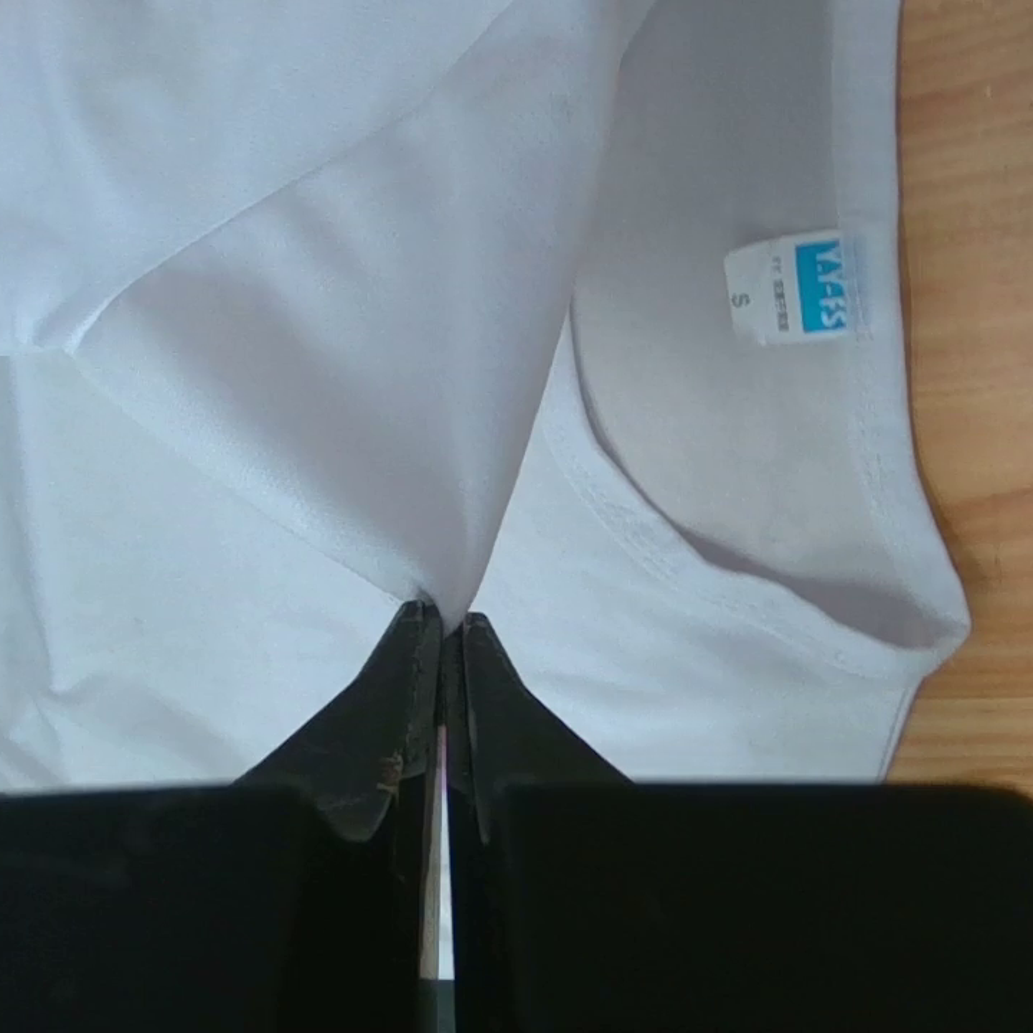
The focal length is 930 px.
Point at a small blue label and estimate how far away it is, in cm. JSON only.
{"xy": [795, 283], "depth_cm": 21.9}
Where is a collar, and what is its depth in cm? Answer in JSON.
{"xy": [715, 588], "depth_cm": 26.5}
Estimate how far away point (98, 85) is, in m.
0.272
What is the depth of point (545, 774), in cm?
8.1
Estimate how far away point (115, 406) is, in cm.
33.6
